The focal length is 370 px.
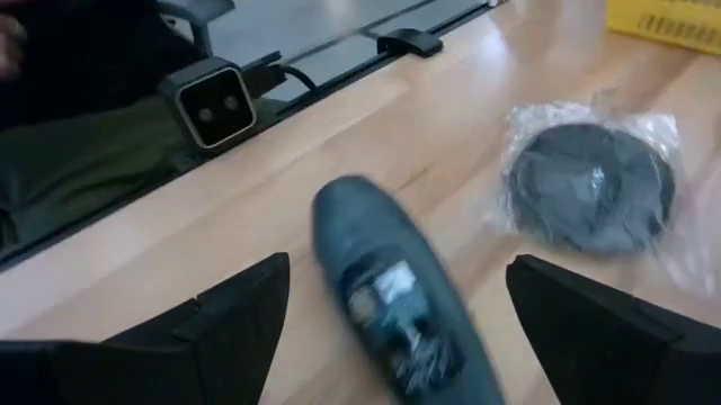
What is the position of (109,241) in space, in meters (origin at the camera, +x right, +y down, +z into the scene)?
(-0.142, 0.020, 0.206)

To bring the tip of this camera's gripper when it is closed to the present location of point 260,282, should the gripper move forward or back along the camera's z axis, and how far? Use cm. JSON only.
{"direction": "back", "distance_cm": 2.5}

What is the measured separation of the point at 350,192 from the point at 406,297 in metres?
0.051

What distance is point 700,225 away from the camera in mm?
178

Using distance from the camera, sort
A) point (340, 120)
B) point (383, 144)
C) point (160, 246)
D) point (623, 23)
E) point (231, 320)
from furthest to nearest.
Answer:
point (623, 23) → point (340, 120) → point (383, 144) → point (160, 246) → point (231, 320)

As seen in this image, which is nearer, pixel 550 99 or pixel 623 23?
pixel 550 99

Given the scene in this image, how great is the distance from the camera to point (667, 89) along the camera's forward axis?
26.0 centimetres

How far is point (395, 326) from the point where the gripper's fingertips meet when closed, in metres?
0.028

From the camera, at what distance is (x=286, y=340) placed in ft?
0.515

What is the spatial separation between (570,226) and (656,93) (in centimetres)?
16.2

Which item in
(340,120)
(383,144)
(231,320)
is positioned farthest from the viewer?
(340,120)

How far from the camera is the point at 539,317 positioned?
3.59 inches

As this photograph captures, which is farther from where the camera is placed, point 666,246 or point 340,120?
point 340,120

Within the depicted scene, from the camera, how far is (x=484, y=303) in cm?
16.0

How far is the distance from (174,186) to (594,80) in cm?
31.1

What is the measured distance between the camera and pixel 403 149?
24.0 centimetres

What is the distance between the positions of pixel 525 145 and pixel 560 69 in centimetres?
12.4

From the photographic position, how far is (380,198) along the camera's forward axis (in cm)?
15.5

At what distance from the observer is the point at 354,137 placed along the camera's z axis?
0.828ft

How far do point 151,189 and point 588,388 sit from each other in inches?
9.67

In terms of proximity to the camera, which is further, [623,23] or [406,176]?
[623,23]

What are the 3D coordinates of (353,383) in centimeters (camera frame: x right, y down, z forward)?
(-0.3, 6.9, 14.2)

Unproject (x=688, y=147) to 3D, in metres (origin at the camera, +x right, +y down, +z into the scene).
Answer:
(0.195, -0.035, 0.217)

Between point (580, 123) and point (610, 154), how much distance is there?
0.034 m

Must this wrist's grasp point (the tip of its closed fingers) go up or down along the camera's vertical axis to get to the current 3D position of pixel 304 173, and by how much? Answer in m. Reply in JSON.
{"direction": "up", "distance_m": 0.039}

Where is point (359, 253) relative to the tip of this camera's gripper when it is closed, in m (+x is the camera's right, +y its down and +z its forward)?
(-0.011, -0.001, 0.027)

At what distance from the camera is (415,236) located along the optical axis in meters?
0.140
